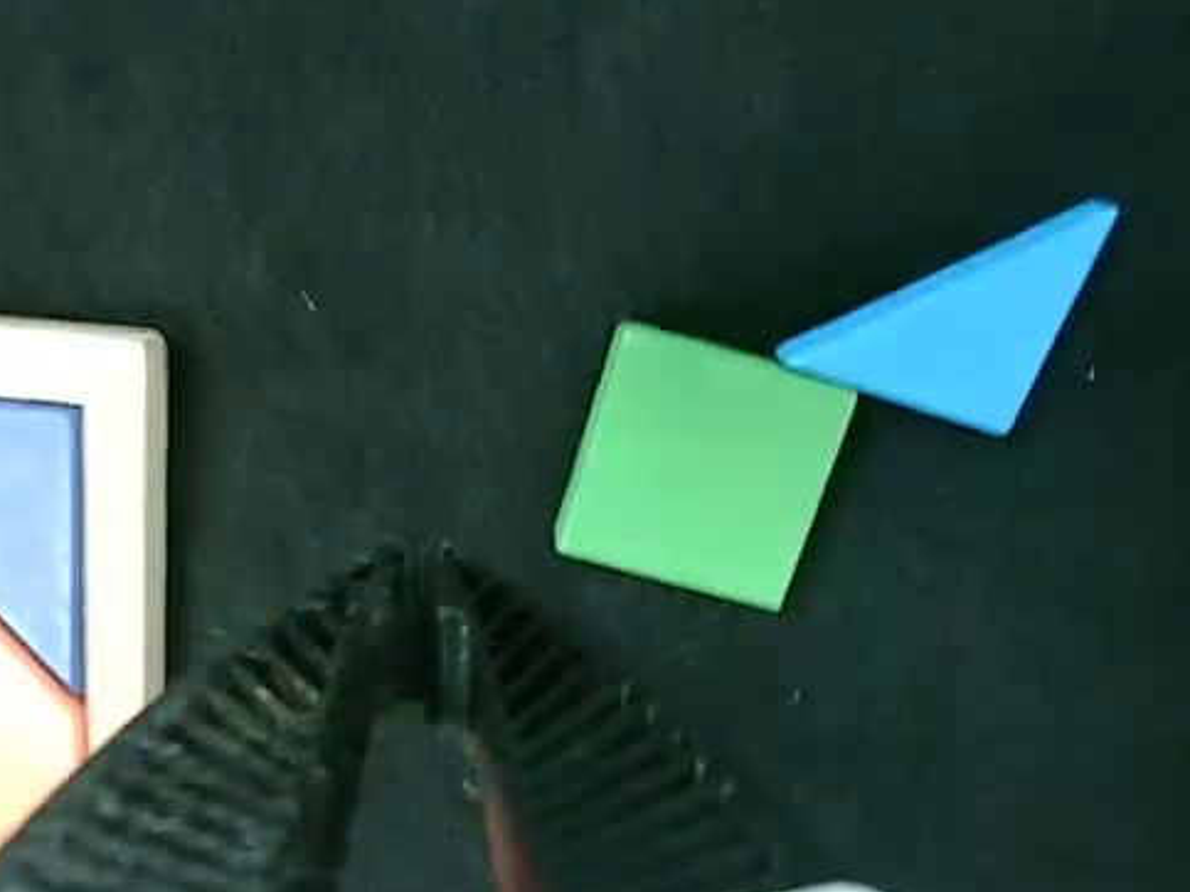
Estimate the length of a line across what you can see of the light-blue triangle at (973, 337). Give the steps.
Real size ≈ 2.5 cm
Opposite edges: (942, 270), (1014, 424)
Apparent size = sqrt((1014 - 942)^2 + (424 - 270)^2) = 170 px
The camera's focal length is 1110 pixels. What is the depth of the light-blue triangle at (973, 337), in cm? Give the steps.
Depth = focal length * real size / apparent size = 1110 * 2.5 / 170 = 16.3 cm
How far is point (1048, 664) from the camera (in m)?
0.17
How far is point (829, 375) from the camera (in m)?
0.16
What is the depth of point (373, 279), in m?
0.17
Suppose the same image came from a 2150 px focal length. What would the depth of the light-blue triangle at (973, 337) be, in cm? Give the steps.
Depth = focal length * real size / apparent size = 2150 * 2.5 / 170 = 31.6 cm
